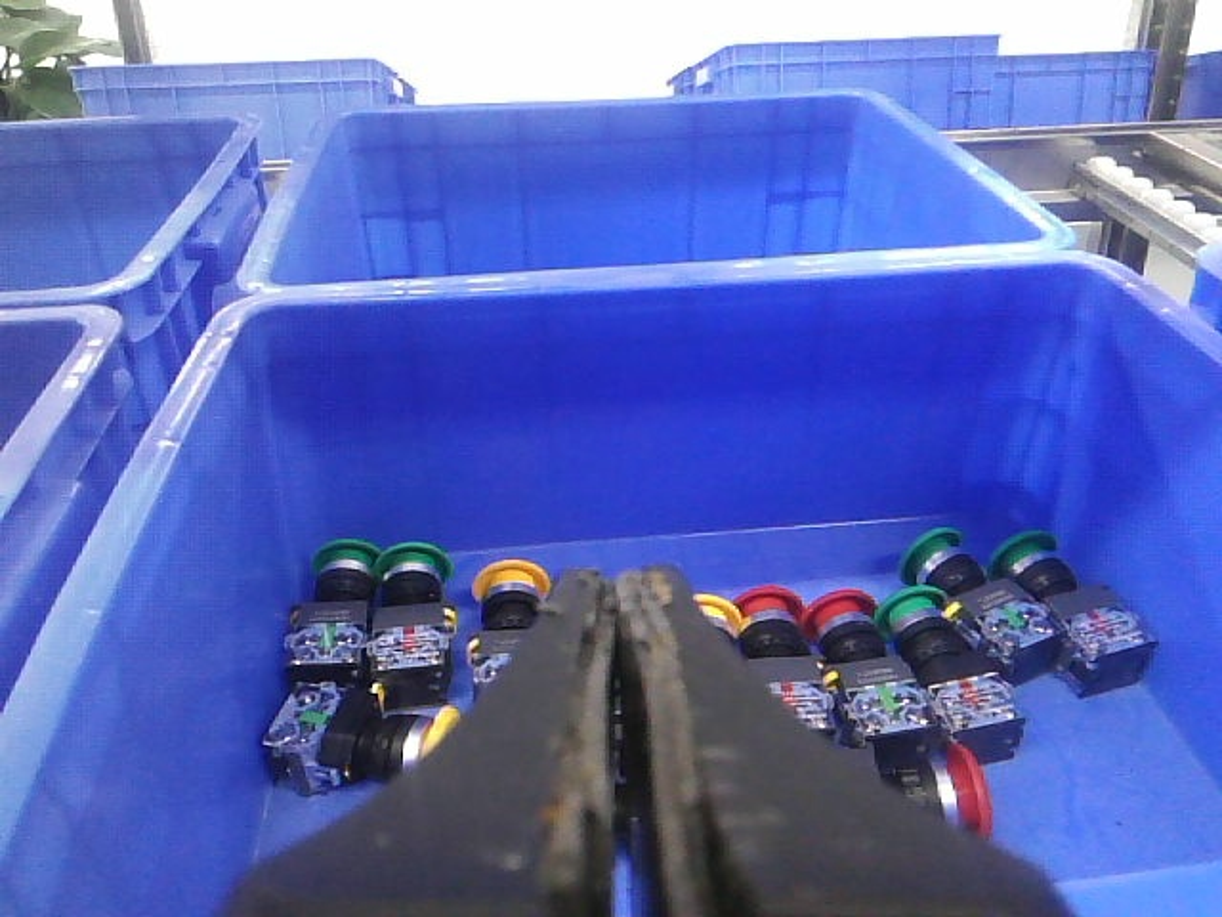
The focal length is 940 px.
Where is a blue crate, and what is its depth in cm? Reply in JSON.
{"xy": [472, 190], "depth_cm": 69.2}
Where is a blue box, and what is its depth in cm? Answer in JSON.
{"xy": [753, 428], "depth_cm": 48.2}
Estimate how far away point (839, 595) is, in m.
0.44
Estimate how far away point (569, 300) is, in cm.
43.3
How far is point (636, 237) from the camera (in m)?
0.72
